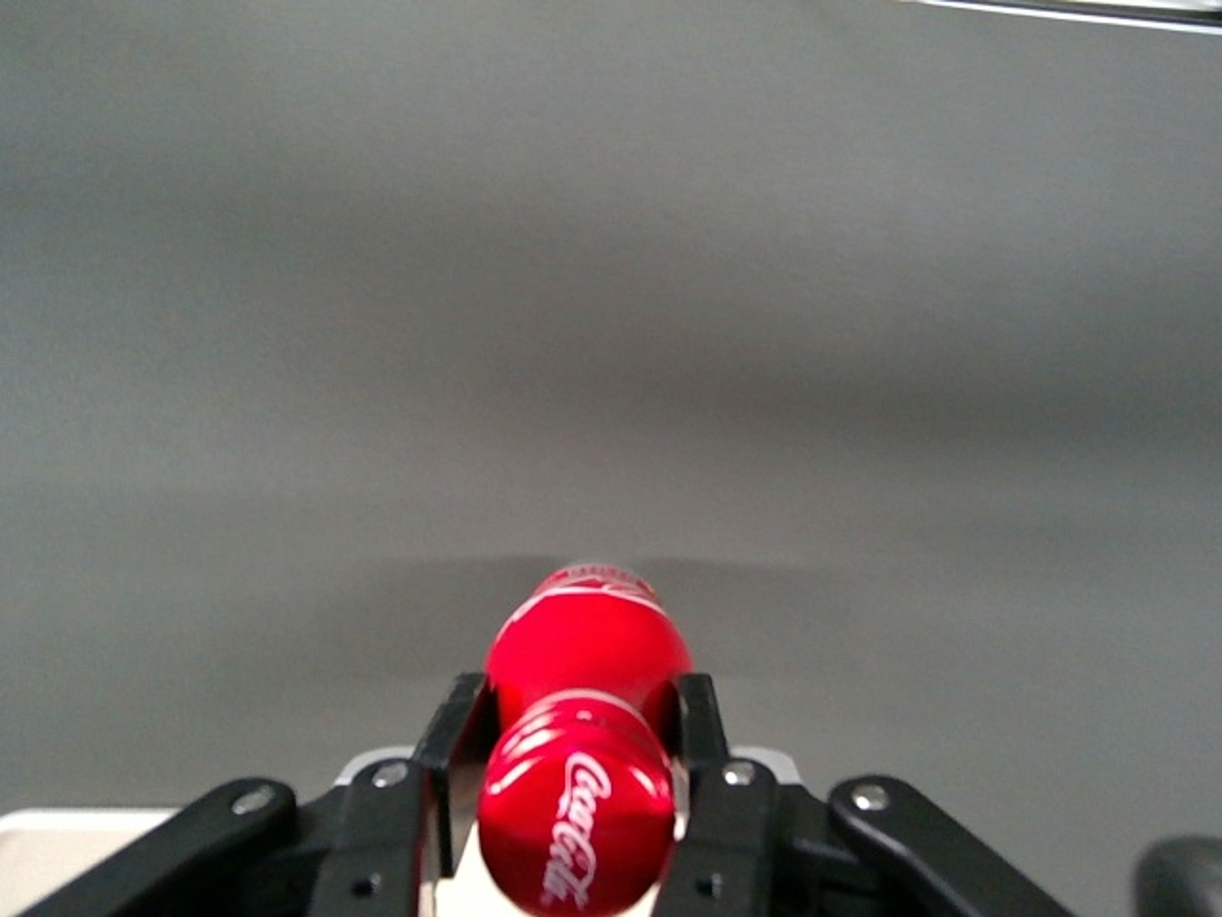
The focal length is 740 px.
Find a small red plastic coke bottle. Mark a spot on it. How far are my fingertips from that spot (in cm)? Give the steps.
Where the fingertips would meet: at (573, 712), depth ≈ 15.5 cm
Small red plastic coke bottle: at (583, 663), depth ≈ 14.4 cm
Ahead = object depth − fingertip depth = 14.4 − 15.5 = -1.1 cm
Right of the fingertips ≈ 0.3 cm
Down from the fingertips ≈ -1.3 cm
Distance = √(ahead² + right² + down²) = √((-1.1)² + 0.3² + (-1.3)²) = 1.7 cm
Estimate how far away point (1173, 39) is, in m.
0.349
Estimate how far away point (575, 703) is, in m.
0.121
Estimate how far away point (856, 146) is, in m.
0.340
